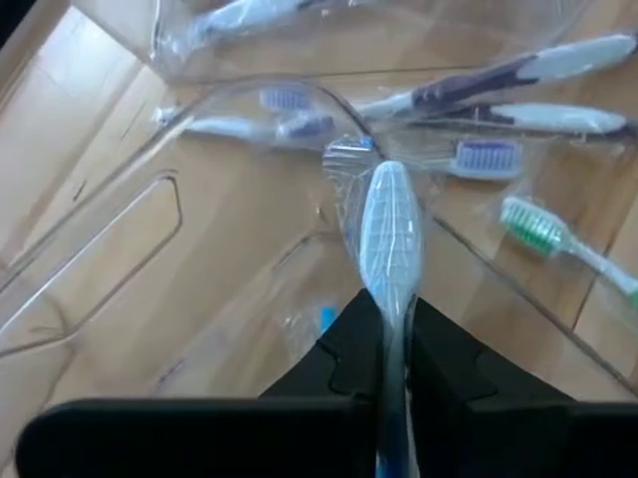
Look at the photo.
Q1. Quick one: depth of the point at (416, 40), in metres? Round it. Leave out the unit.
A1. 0.23

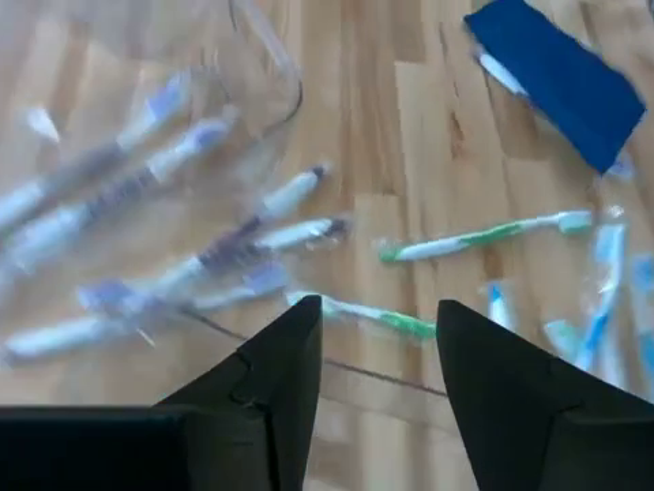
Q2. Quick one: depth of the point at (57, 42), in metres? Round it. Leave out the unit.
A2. 0.38

